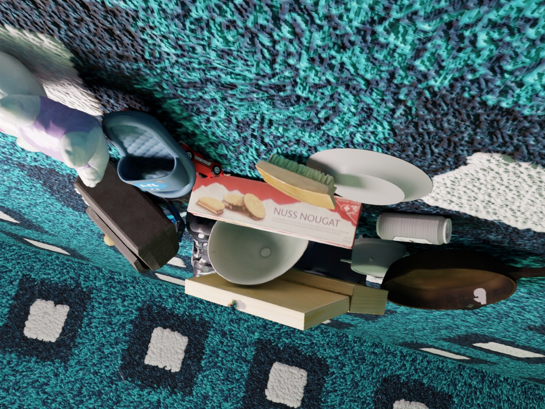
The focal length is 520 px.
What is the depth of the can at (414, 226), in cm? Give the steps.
Edge pixels: (376, 225), (451, 231)
True span across the view ~ 11.6 cm
Span in the image = sqrt((451 - 376)**2 + (231 - 225)**2) = 75 px
Depth = focal length * true span / span in the image = 520 * 11.6 / 75 = 80.4 cm
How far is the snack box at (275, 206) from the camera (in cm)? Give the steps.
Edge pixels: (191, 190), (357, 226)
True span across the view ~ 27.1 cm
Span in the image = sqrt((357 - 191)**2 + (226 - 190)**2) = 170 px
Depth = focal length * true span / span in the image = 520 * 27.1 / 170 = 82.9 cm
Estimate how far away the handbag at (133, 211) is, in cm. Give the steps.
Edge pixels: (76, 178), (157, 270)
True span across the view ~ 22.9 cm
Span in the image = sqrt((157 - 76)**2 + (270 - 178)**2) = 123 px
Depth = focal length * true span / span in the image = 520 * 22.9 / 123 = 96.8 cm
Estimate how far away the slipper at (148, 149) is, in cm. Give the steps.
Edge pixels: (108, 113), (180, 197)
True span across the view ~ 15.4 cm
Span in the image = sqrt((180 - 108)**2 + (197 - 113)**2) = 111 px
Depth = focal length * true span / span in the image = 520 * 15.4 / 111 = 72.1 cm
